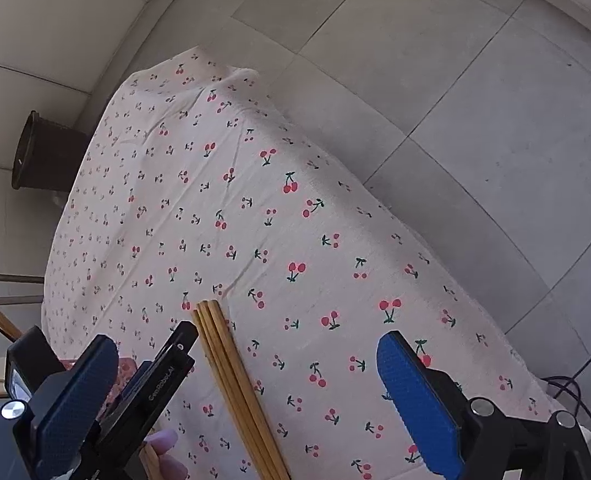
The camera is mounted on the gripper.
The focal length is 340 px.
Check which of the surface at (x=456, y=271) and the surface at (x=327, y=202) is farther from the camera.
surface at (x=456, y=271)
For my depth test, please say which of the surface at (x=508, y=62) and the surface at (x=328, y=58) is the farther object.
surface at (x=328, y=58)
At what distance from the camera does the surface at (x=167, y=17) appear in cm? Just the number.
92.6
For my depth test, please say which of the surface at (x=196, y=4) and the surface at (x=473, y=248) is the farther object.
surface at (x=196, y=4)
